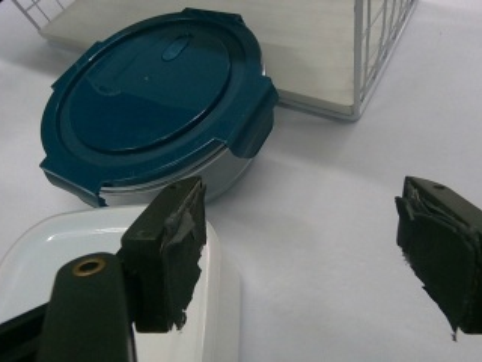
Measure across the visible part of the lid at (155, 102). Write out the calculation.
Real size ≈ 14.2 cm
Edges: (43, 138), (261, 68)
Size in the image = √((261 - 43)² + (138 - 68)²) = 229 px
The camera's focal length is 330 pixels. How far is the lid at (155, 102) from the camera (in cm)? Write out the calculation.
Distance from the camera = focal length · real size / size in the image = 330 · 14.2 / 229 = 20.5 cm
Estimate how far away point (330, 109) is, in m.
0.245
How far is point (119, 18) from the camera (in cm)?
36.1
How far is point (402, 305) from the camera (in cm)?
17.9
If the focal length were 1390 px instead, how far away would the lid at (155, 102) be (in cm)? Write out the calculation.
Distance from the camera = focal length · real size / size in the image = 1390 · 14.2 / 229 = 86.2 cm
